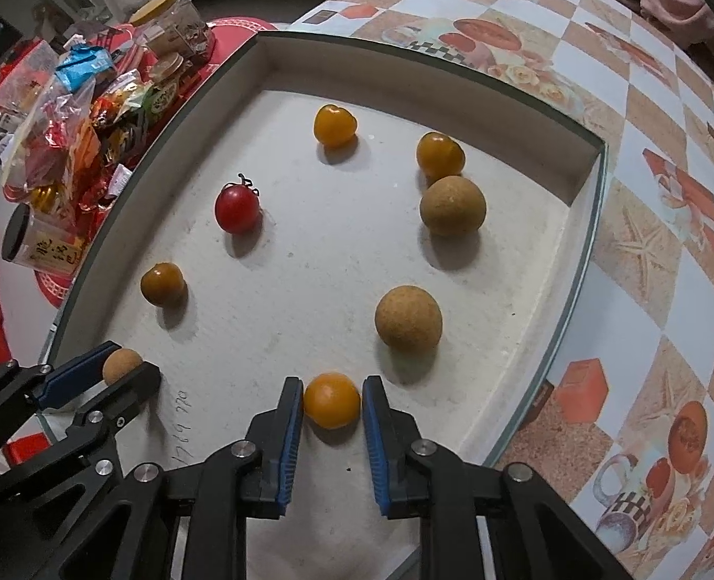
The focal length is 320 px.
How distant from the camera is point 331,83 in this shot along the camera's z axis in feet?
0.550

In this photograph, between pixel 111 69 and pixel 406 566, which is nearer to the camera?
pixel 406 566

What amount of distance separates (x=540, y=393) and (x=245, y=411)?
0.132 m

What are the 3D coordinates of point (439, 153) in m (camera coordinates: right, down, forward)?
(0.036, -0.059, 0.129)

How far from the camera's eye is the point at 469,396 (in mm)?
122

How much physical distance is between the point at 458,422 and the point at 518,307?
5.5 centimetres

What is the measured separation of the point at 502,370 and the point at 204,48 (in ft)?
2.410

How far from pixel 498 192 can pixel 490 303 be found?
54 mm

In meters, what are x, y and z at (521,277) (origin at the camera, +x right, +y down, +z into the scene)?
(0.073, -0.006, 0.130)

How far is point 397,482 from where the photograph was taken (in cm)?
6.6

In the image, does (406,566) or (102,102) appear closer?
(406,566)

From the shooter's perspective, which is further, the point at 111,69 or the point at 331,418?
the point at 111,69

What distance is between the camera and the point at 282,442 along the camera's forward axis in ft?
0.253

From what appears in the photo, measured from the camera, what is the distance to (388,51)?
0.134 metres

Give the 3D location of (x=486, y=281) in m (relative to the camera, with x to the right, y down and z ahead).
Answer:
(0.056, -0.004, 0.132)

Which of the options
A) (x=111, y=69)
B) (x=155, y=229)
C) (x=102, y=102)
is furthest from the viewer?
(x=111, y=69)

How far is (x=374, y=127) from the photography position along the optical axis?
15.6 centimetres

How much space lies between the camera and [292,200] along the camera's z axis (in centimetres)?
15.1

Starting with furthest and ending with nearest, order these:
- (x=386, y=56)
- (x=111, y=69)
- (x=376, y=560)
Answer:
(x=111, y=69), (x=386, y=56), (x=376, y=560)

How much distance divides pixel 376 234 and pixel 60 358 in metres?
0.197

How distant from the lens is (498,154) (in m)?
0.144

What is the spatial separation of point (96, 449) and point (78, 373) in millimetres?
58

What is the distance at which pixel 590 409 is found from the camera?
114 mm
